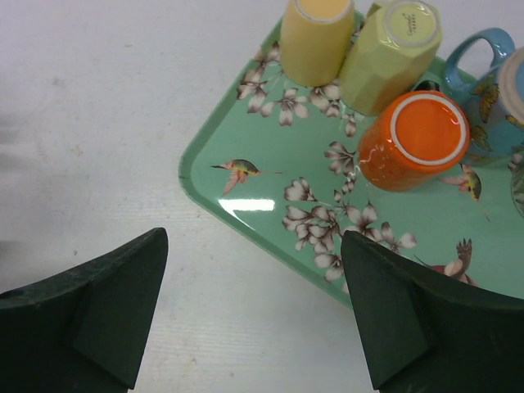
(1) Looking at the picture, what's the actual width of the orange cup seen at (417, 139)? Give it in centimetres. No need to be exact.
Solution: approx. 8cm
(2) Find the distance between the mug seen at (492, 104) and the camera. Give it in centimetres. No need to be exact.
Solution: approx. 29cm
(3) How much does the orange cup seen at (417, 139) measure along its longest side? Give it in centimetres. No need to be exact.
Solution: approx. 11cm
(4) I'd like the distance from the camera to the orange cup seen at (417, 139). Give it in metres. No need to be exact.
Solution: approx. 0.30m
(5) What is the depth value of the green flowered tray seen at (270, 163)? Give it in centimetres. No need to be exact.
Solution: approx. 39cm
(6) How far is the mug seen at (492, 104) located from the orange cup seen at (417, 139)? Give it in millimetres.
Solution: approx. 69mm
